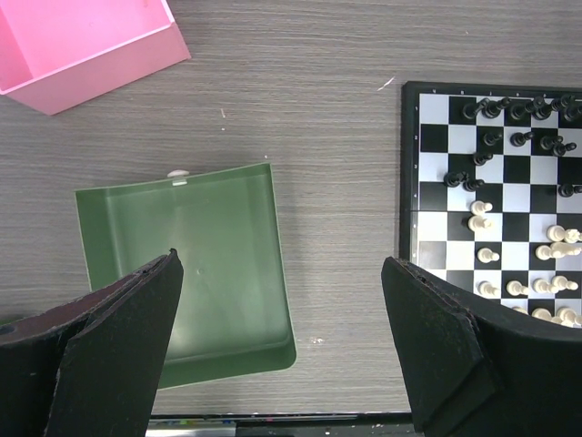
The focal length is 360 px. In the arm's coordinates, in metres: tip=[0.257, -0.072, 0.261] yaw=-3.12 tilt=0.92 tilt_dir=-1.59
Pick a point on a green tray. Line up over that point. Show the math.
Green tray: at (216, 218)
Spot straight below the gripper: (275, 246)
Offset right in the image ≈ -0.064 m
Offset up in the image ≈ 0.031 m
Image right, in the arm's axes = (cos(yaw), sin(yaw)) = (cos(-3.12), sin(-3.12)) = (-1.000, -0.022)
Image up, in the arm's axes = (-sin(yaw), cos(yaw)) = (0.022, -1.000)
Move = offset right · image right + offset up · image up = -0.064 · (-1.000, -0.022) + 0.031 · (0.022, -1.000) = (0.065, -0.030) m
Target = tip + move = (0.257, -0.072) + (0.065, -0.030) = (0.322, -0.102) m
Length of the move = √(0.065² + (-0.030)²) = 0.072 m
Lined up before moving (within 0.02 m)? 0.072 ≥ 0.02, so no
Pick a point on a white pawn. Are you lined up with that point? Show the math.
White pawn: at (479, 207)
Spot straight below the gripper: (275, 246)
Offset right in the image ≈ 0.221 m
Offset up in the image ≈ 0.041 m
Image right, in the arm's axes = (cos(yaw), sin(yaw)) = (cos(-3.12), sin(-3.12)) = (-1.000, -0.022)
Image up, in the arm's axes = (-sin(yaw), cos(yaw)) = (0.022, -1.000)
Move = offset right · image right + offset up · image up = 0.221 · (-1.000, -0.022) + 0.041 · (0.022, -1.000) = (-0.220, -0.046) m
Target = tip + move = (0.257, -0.072) + (-0.220, -0.046) = (0.037, -0.118) m
Length of the move = √((-0.220)² + (-0.046)²) = 0.225 m
Lined up (within 0.02 m)? 0.225 ≥ 0.02, so no
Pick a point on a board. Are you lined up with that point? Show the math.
Board: at (522, 177)
Spot straight below the gripper: (275, 246)
Offset right in the image ≈ 0.274 m
Offset up in the image ≈ 0.075 m
Image right, in the arm's axes = (cos(yaw), sin(yaw)) = (cos(-3.12), sin(-3.12)) = (-1.000, -0.022)
Image up, in the arm's axes = (-sin(yaw), cos(yaw)) = (0.022, -1.000)
Move = offset right · image right + offset up · image up = 0.274 · (-1.000, -0.022) + 0.075 · (0.022, -1.000) = (-0.272, -0.081) m
Target = tip + move = (0.257, -0.072) + (-0.272, -0.081) = (-0.015, -0.153) m
Length of the move = √((-0.272)² + (-0.081)²) = 0.284 m
Lined up (within 0.02 m)? 0.284 ≥ 0.02, so no
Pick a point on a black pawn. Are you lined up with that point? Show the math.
Black pawn: at (471, 109)
Spot straight below the gripper: (275, 246)
Offset right in the image ≈ 0.213 m
Offset up in the image ≈ 0.147 m
Image right, in the arm's axes = (cos(yaw), sin(yaw)) = (cos(-3.12), sin(-3.12)) = (-1.000, -0.022)
Image up, in the arm's axes = (-sin(yaw), cos(yaw)) = (0.022, -1.000)
Move = offset right · image right + offset up · image up = 0.213 · (-1.000, -0.022) + 0.147 · (0.022, -1.000) = (-0.210, -0.152) m
Target = tip + move = (0.257, -0.072) + (-0.210, -0.152) = (0.047, -0.224) m
Length of the move = √((-0.210)² + (-0.152)²) = 0.259 m
Lined up (within 0.02 m)? 0.259 ≥ 0.02, so no
